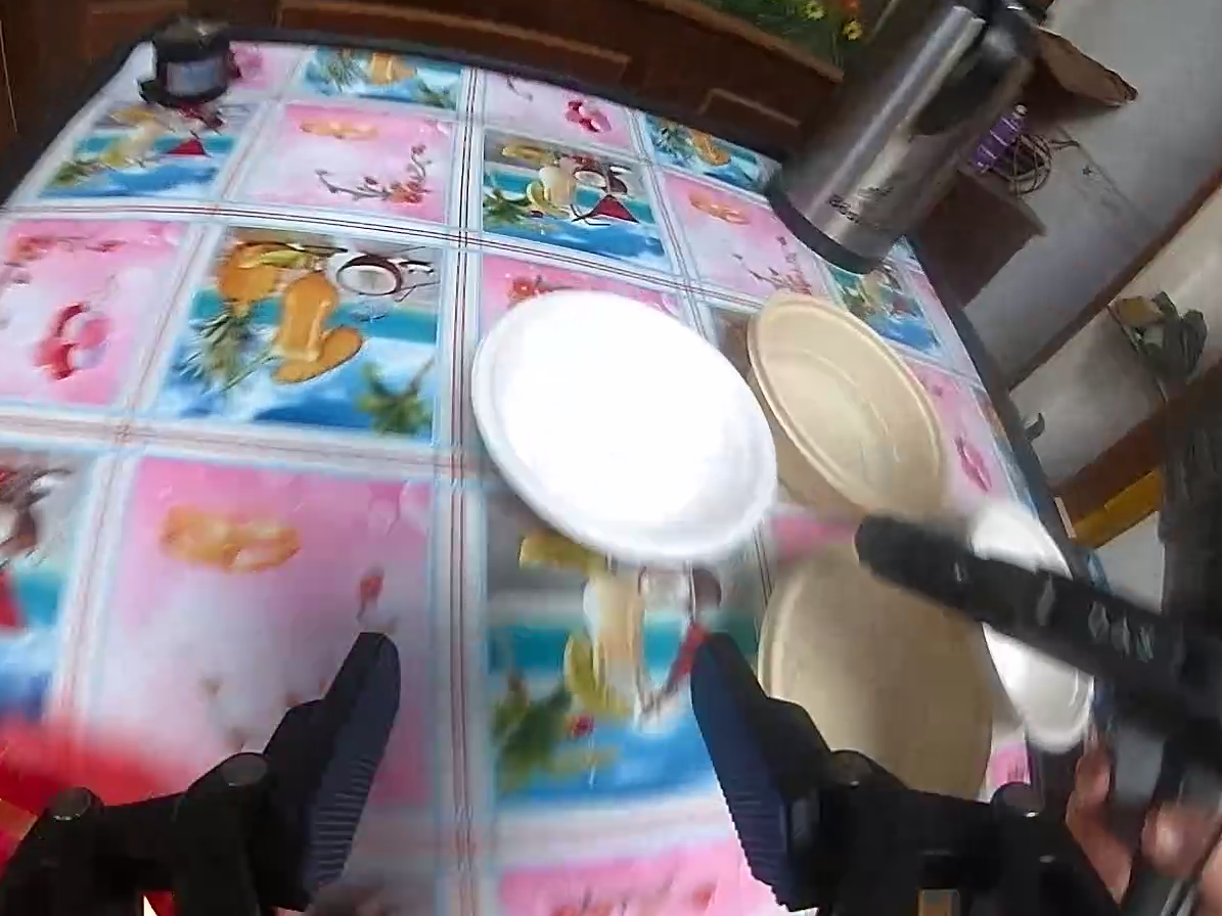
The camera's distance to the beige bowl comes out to 0.369 metres.
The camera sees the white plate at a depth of 0.285 metres.
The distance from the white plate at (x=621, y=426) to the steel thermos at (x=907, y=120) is 0.355 metres.
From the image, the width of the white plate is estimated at 0.131 metres.
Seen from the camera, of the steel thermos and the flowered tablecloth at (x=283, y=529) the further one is the steel thermos.
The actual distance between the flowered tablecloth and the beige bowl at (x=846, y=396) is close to 0.334 metres.
